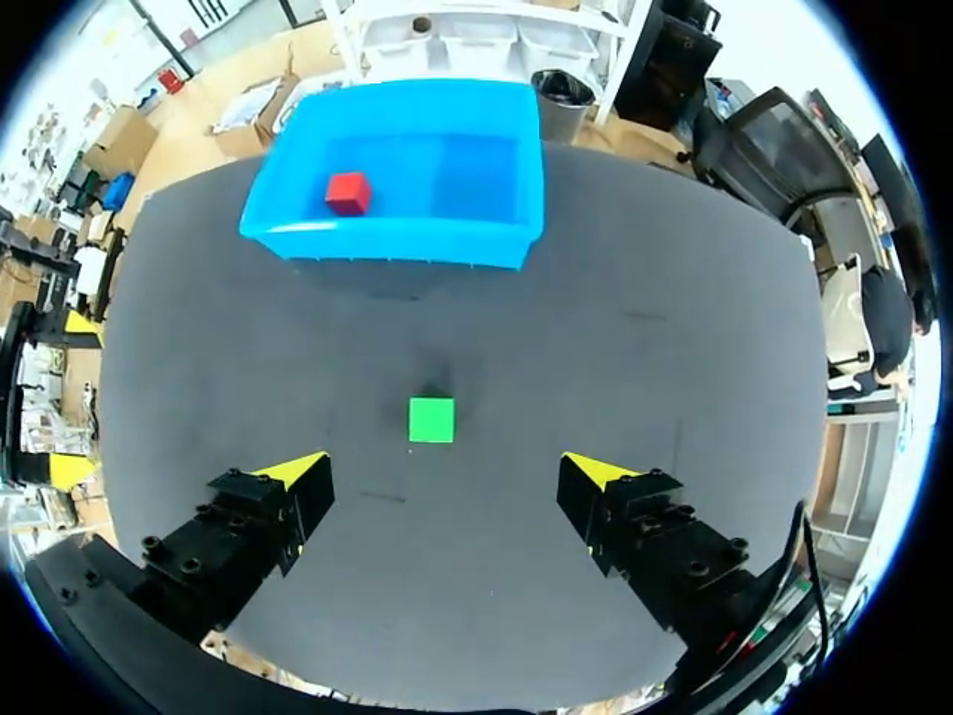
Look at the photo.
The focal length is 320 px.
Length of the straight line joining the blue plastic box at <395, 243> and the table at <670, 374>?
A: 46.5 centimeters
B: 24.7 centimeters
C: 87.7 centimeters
B
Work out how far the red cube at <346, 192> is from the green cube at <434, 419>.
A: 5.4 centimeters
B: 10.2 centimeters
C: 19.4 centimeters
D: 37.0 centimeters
C
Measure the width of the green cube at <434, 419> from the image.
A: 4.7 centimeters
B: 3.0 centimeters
B
